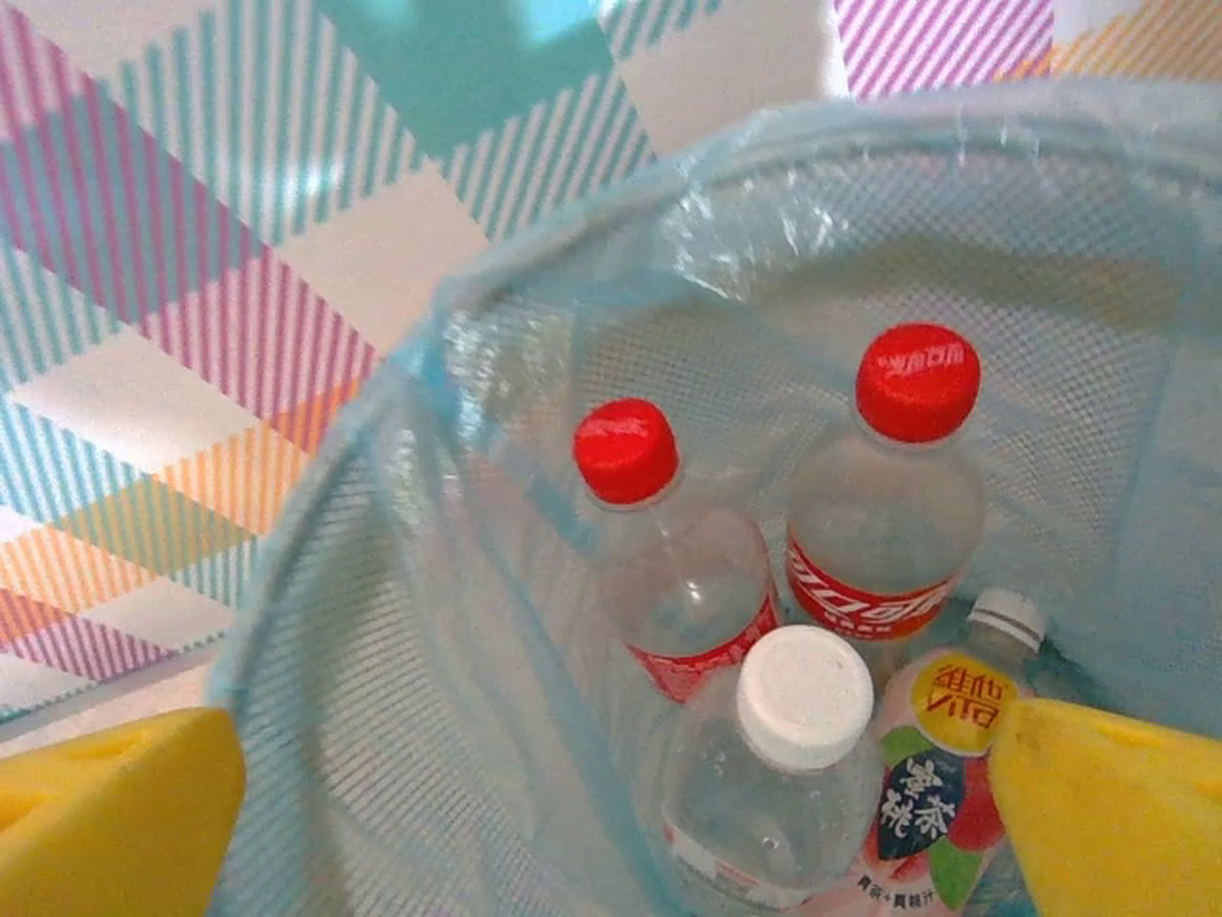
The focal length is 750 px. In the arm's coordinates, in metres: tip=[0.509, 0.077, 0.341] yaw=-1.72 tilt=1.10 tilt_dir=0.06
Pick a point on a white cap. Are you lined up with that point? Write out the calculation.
White cap: pixel (804, 682)
Going straight down, the gripper lands at: (814, 867)
Offset right in the image: about 0.011 m
Offset up in the image: about 0.035 m
Image right, in the arm's axes = (cos(yaw), sin(yaw)) = (cos(-1.72), sin(-1.72)) = (-0.149, -0.989)
Image up, in the arm's axes = (-sin(yaw), cos(yaw)) = (0.989, -0.149)
Move = offset right * image right + offset up * image up = 0.011 * (-0.149, -0.989) + 0.035 * (0.989, -0.149) = (0.033, -0.016) m
New position = tip + move = (0.509, 0.077) + (0.033, -0.016) = (0.542, 0.061) m
Distance to move = sqrt(0.033^2 + (-0.016)^2) = 0.037 m
Lined up (within 0.02 m)? 0.037 >= 0.02, so no
